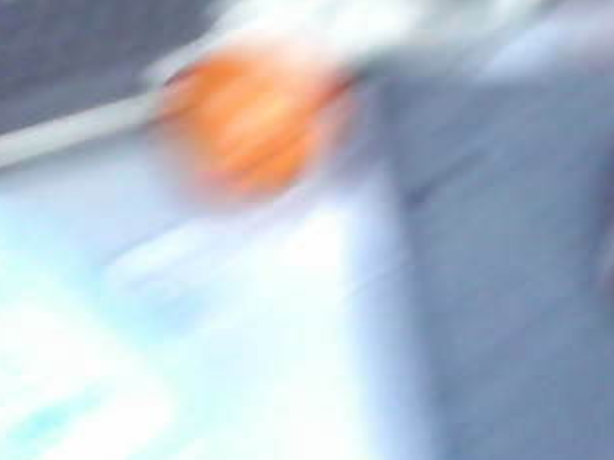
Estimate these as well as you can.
What's the depth of point (607, 236) in this frame?
A) 805 millimeters
B) 1713 millimeters
C) 379 millimeters
D) 3643 millimeters
Answer: C
Measure point (473, 18) to point (286, 120), straight line.
A) 213 millimeters
B) 108 millimeters
C) 299 millimeters
D) 152 millimeters
Answer: D
Where along the depth axis is point (105, 162), counting from the camera?
A) 458 millimeters
B) 737 millimeters
Answer: A
Depth to point (286, 120), please.
A) 678 millimeters
B) 1137 millimeters
C) 404 millimeters
D) 1908 millimeters
Answer: C
Work out how far point (191, 341) is from point (105, 162).
A) 116 millimeters
B) 222 millimeters
C) 61 millimeters
D) 425 millimeters
Answer: A
I'm wondering how far point (516, 156) is from point (522, 162). No need to be exact.
Answer: 5 millimeters
I want to know how far point (522, 162) is from the camera.
A) 407 millimeters
B) 212 millimeters
Answer: A
What distance is point (191, 341) from the camera at?
A) 1714 millimeters
B) 1049 millimeters
C) 393 millimeters
D) 642 millimeters
Answer: C
